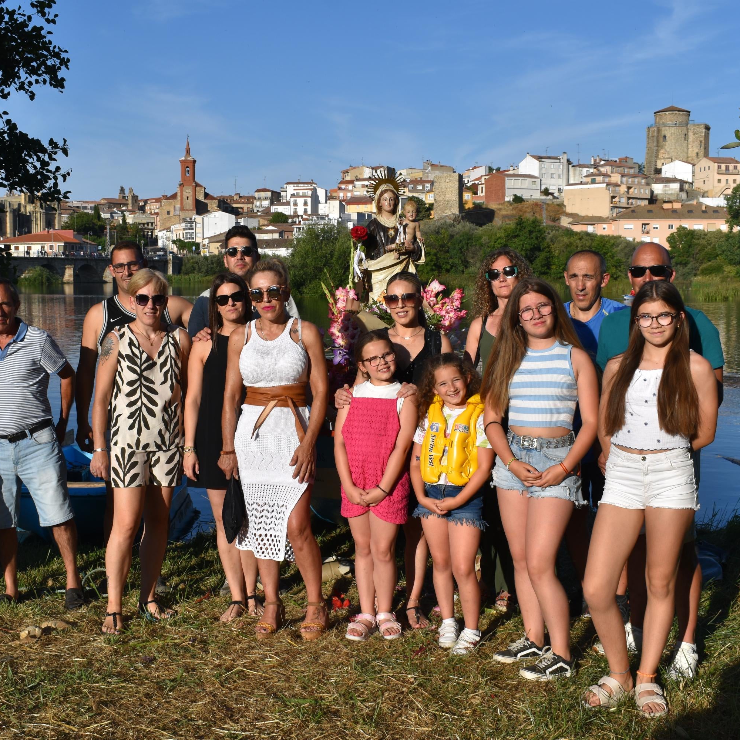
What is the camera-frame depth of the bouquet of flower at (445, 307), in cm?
556.6
